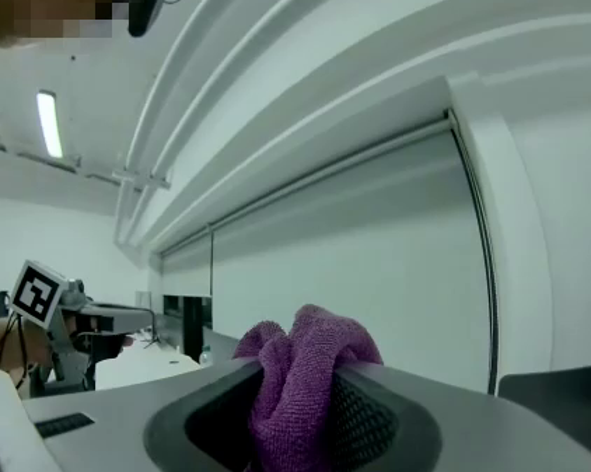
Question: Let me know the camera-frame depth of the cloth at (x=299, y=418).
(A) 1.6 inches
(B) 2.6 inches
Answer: (B) 2.6 inches

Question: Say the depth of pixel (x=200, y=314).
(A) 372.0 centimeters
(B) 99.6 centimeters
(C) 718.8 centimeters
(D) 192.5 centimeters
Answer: (D) 192.5 centimeters

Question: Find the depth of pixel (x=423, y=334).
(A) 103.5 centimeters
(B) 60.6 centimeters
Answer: (B) 60.6 centimeters

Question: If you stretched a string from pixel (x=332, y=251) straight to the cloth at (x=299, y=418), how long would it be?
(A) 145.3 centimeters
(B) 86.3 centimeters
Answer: (B) 86.3 centimeters

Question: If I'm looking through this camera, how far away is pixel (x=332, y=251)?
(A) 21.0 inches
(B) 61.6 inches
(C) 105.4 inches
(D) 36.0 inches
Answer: (D) 36.0 inches

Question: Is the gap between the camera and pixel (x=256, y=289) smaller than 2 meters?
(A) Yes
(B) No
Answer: (A) Yes

